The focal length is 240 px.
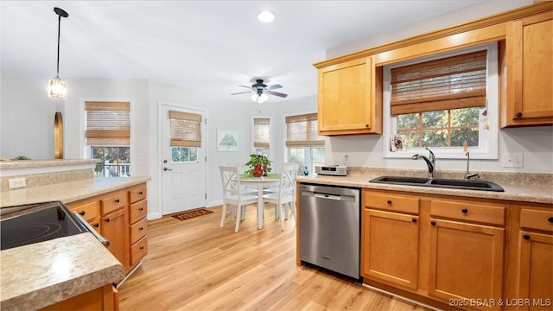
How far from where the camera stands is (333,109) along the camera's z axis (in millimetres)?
2570

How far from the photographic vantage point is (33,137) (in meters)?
4.00

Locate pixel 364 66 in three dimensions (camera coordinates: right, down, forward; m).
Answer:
(0.87, -0.88, 2.37)

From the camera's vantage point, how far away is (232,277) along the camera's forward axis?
87.3 inches

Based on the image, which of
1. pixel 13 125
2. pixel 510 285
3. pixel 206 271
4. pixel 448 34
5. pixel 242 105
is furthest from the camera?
pixel 242 105

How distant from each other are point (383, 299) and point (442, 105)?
1806 mm

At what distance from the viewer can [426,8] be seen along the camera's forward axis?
2.09 metres

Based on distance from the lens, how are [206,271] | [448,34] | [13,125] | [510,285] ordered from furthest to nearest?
1. [13,125]
2. [206,271]
3. [448,34]
4. [510,285]

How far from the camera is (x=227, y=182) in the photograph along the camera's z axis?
361cm

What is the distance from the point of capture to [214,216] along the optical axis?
13.8 ft

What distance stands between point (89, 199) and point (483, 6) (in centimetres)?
351

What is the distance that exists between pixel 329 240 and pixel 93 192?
195 cm

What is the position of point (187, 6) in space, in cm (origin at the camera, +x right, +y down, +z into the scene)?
(-77, -130, 207)

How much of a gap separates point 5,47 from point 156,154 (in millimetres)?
2150

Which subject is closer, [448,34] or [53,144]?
[448,34]

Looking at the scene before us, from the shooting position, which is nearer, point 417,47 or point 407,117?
point 417,47

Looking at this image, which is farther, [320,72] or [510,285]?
[320,72]

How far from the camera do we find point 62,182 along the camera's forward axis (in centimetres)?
216

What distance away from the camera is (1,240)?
77 centimetres

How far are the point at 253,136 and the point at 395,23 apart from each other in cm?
385

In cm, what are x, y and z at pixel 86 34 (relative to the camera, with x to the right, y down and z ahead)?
(-203, -130, 254)

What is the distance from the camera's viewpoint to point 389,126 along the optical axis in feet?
8.24

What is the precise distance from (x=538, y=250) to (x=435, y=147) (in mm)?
1142
